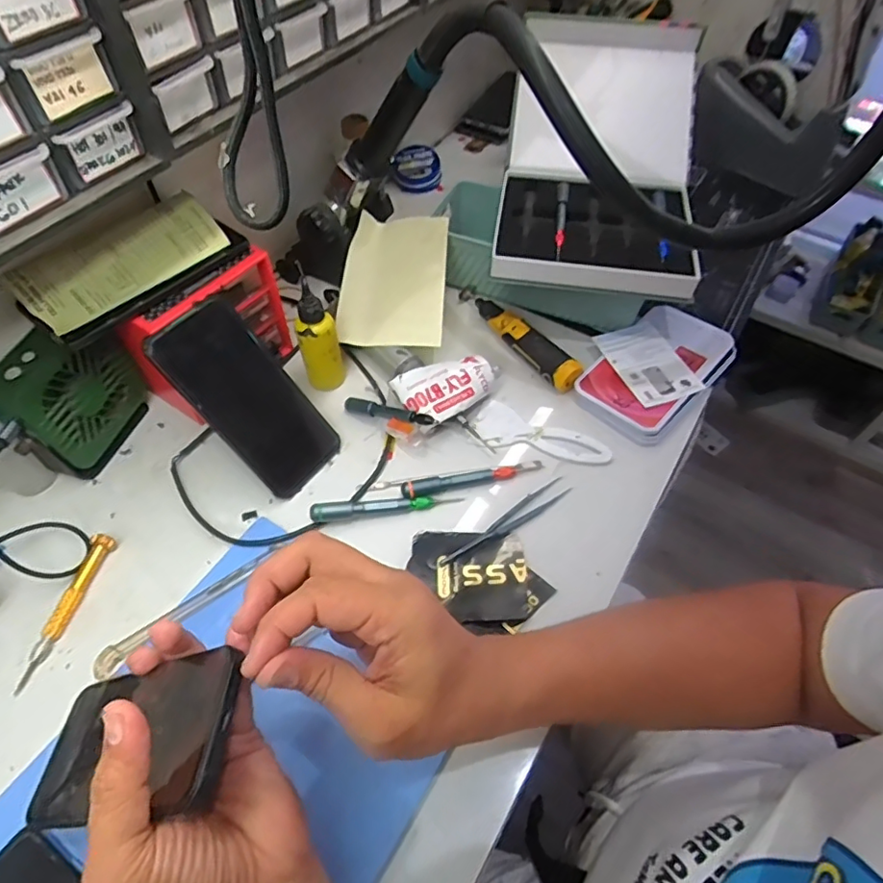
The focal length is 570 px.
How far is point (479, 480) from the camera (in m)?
0.482
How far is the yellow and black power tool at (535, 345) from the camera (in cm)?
57.5
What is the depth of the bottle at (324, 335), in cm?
51.1
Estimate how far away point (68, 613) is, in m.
0.415
